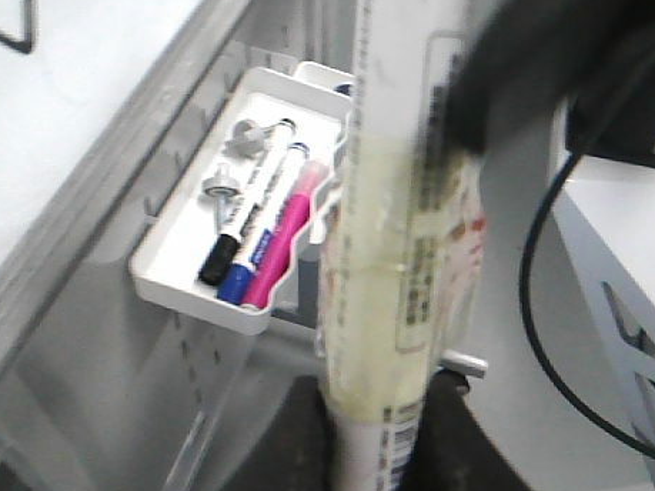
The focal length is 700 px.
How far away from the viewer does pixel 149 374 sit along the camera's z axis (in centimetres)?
51.5

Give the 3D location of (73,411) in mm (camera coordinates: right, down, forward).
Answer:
(-140, 92, 405)

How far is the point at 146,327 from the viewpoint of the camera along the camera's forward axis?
0.483 meters

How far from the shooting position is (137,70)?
0.300m

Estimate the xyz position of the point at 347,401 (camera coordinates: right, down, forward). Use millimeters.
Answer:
(3, 23, 105)

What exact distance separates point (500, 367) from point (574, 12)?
120.6 cm

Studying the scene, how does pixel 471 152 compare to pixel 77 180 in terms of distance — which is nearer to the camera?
pixel 471 152

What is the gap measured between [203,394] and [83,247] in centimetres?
43.5

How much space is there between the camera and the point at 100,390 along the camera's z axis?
0.437 metres

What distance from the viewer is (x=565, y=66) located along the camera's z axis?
0.088 meters

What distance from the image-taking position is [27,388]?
34.6cm

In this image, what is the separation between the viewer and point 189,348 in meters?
0.589

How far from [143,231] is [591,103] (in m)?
0.285

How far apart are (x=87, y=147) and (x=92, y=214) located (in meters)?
0.027

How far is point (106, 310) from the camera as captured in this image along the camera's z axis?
41.8 centimetres

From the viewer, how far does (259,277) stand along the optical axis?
0.439 metres

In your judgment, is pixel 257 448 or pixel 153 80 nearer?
pixel 257 448

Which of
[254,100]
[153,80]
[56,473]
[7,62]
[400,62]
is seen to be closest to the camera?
[400,62]

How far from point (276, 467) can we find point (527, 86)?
5.7 centimetres

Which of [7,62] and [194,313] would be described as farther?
[194,313]

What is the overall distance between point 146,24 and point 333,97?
245 mm

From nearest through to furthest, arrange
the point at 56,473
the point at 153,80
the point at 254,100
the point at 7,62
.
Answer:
the point at 7,62 < the point at 153,80 < the point at 56,473 < the point at 254,100

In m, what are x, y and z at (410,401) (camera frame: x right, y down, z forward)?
(0.012, 0.023, 0.105)
